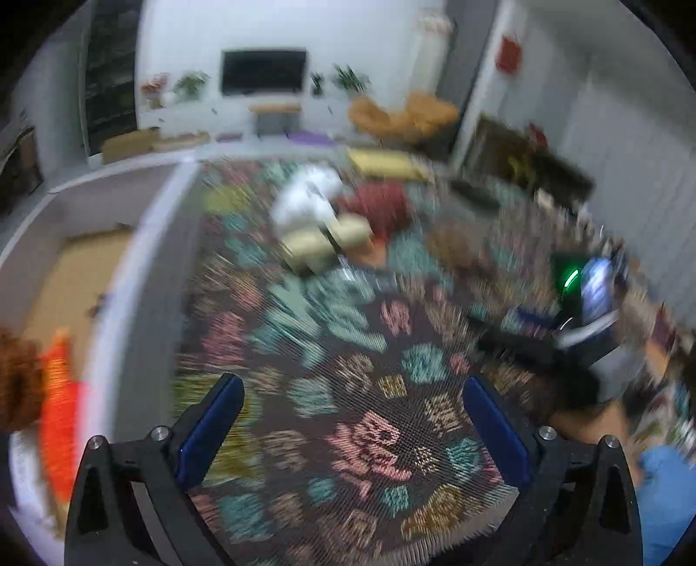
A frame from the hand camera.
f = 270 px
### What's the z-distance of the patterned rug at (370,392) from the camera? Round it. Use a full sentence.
The distance from the camera to the patterned rug at (370,392) is 24 cm.

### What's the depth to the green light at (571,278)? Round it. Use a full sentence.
From the lens, the green light at (571,278) is about 14 cm away.

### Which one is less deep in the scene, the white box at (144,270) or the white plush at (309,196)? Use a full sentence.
Comparing the white box at (144,270) with the white plush at (309,196), the nearer to the camera is the white box.

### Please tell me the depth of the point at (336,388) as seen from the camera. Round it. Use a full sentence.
Relative to the camera, the point at (336,388) sits at a depth of 23 cm.

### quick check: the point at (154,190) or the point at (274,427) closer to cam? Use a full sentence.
In the comparison between the point at (154,190) and the point at (274,427), the closer to the camera is the point at (274,427).

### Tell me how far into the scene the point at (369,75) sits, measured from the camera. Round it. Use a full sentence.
The camera sees the point at (369,75) at a depth of 215 cm.

